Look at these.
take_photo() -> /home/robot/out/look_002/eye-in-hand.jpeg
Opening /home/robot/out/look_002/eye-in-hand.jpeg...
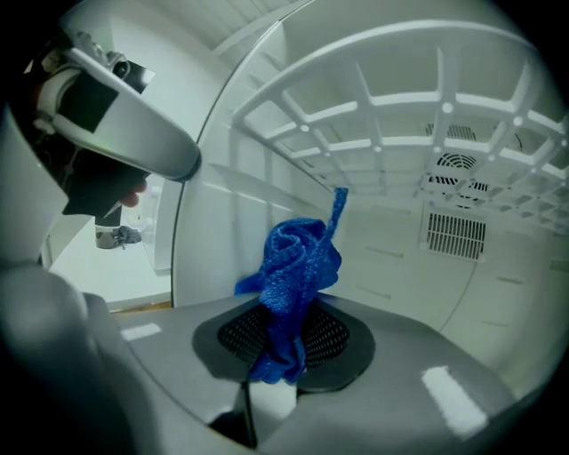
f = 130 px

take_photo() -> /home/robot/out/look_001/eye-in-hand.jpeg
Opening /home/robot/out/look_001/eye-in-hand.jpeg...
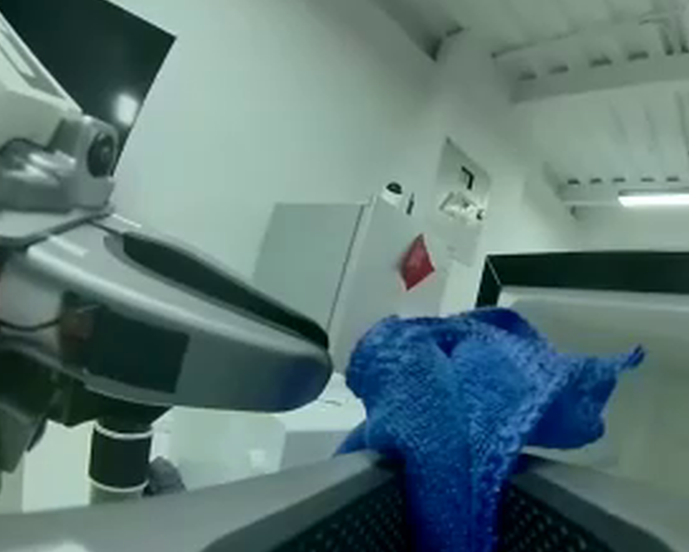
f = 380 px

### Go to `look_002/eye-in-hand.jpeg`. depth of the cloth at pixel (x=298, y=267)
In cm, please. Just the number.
8

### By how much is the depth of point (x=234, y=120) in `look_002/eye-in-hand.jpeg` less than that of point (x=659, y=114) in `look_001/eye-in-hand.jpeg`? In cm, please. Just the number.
180

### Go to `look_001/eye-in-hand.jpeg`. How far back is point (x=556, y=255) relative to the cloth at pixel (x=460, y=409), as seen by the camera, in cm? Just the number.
10

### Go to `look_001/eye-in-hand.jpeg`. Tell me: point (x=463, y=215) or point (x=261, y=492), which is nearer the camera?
point (x=261, y=492)

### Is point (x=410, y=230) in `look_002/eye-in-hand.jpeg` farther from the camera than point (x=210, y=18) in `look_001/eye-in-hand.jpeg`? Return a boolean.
false

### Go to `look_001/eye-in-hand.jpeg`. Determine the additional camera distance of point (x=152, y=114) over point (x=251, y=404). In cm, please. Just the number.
121

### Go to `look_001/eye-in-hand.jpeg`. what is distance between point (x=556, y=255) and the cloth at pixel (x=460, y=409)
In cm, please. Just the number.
14

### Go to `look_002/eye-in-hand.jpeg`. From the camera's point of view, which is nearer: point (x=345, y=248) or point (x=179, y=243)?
point (x=179, y=243)

